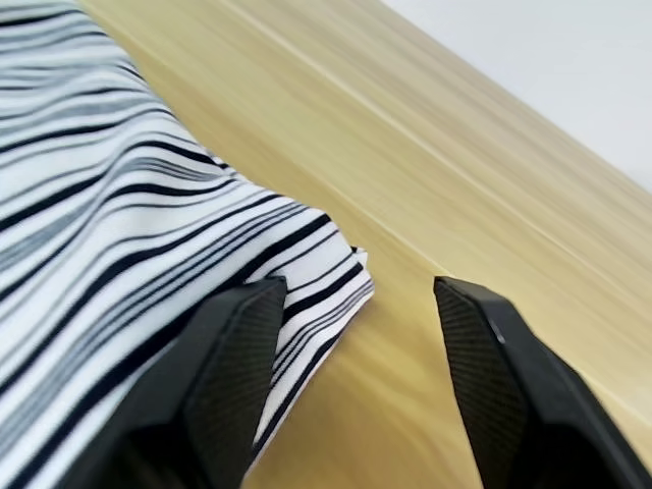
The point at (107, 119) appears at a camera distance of 11.6 centimetres.
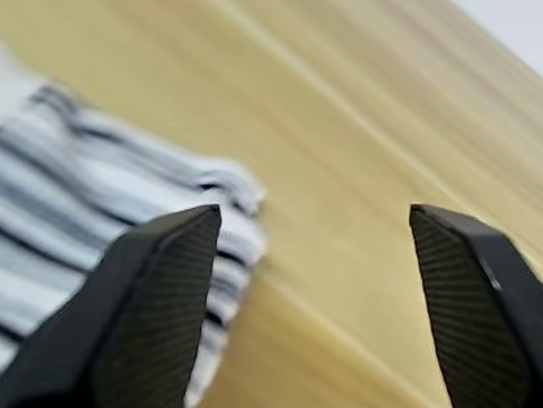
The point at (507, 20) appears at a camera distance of 45.7 centimetres.
